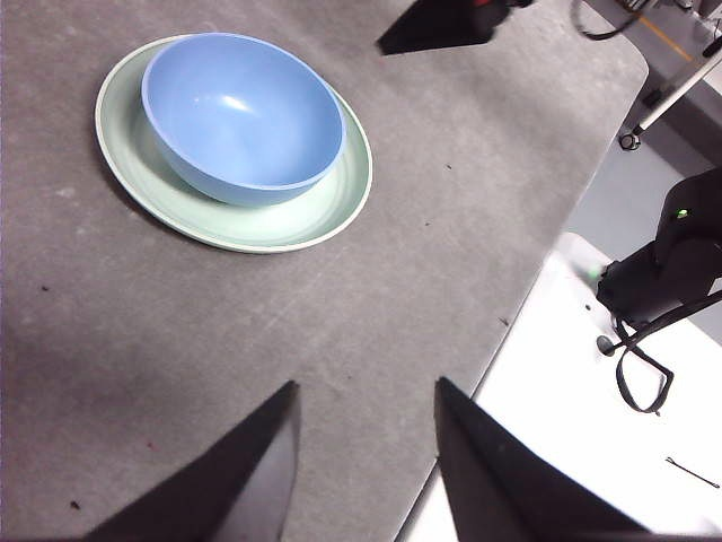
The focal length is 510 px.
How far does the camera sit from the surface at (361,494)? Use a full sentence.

The camera sees the surface at (361,494) at a depth of 319 millimetres.

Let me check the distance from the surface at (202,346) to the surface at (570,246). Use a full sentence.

The surface at (570,246) lies at a distance from the surface at (202,346) of about 366 millimetres.

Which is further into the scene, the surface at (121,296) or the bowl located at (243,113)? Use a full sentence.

Between the surface at (121,296) and the bowl located at (243,113), the more distant from the lens is the bowl located at (243,113).

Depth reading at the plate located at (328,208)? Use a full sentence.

The distance between the lens and the plate located at (328,208) is 407 millimetres.

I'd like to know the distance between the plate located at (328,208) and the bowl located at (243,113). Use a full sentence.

From the plate located at (328,208) to the bowl located at (243,113) it is 102 millimetres.

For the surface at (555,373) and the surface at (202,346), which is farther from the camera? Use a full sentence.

Between the surface at (555,373) and the surface at (202,346), the more distant from the lens is the surface at (555,373).

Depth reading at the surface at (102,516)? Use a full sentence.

The surface at (102,516) has a depth from the camera of 261 millimetres.

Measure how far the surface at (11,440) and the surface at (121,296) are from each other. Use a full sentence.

Measured point to point, the surface at (11,440) and the surface at (121,296) are 95 millimetres apart.

